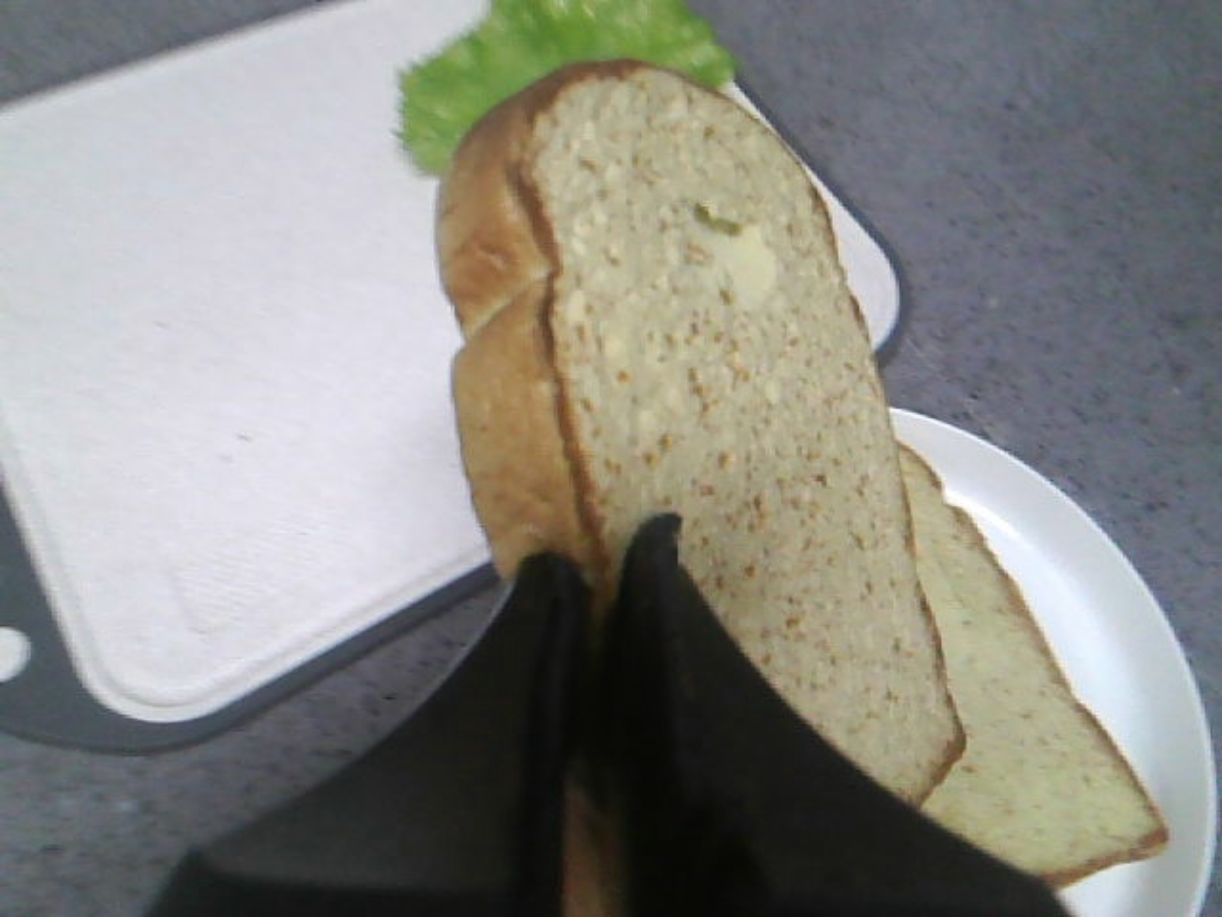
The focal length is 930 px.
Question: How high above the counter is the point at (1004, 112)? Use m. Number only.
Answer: 0.000

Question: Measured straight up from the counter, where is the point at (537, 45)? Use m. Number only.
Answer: 0.024

